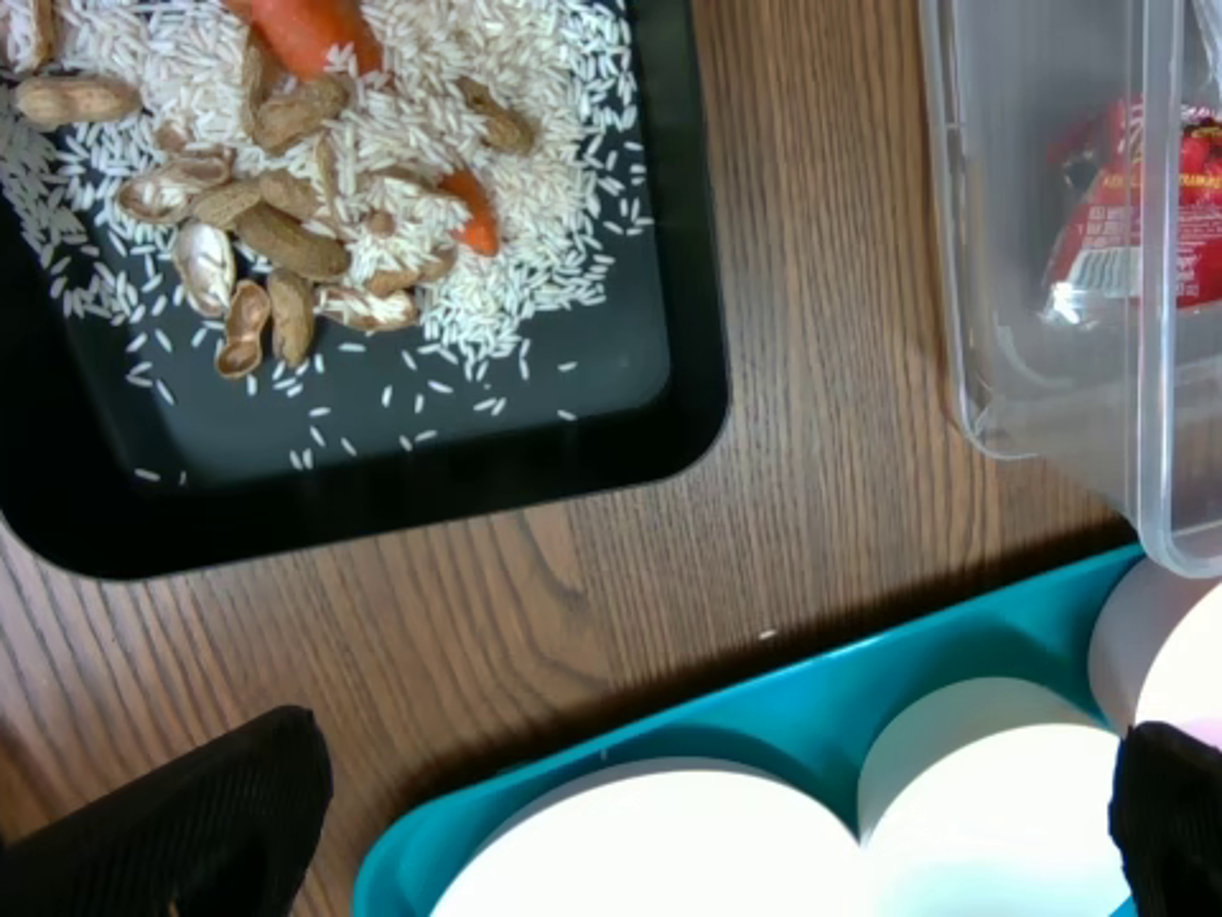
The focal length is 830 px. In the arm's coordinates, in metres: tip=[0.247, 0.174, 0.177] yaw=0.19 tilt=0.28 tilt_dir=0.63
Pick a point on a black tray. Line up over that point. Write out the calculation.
Black tray: pixel (67, 429)
Going straight down, the gripper lands at: (574, 381)
Gap right in the picture ≈ -0.138 m
Gap up in the picture ≈ -0.003 m
Picture right, in the arm's axes = (cos(yaw), sin(yaw)) = (cos(0.19), sin(0.19)) = (0.982, 0.189)
Picture up, in the arm's axes = (-sin(yaw), cos(yaw)) = (-0.189, 0.982)
Move = gap right × picture right + gap up × picture up = -0.138 × (0.982, 0.189) + (-0.003) × (-0.189, 0.982) = (-0.135, -0.029) m
New position = tip + move = (0.247, 0.174) + (-0.135, -0.029) = (0.112, 0.145) m
Length of the move = √((-0.135)² + (-0.029)²) = 0.138 m
Already lined up (within 0.02 m)? 0.138 ≥ 0.02, so no
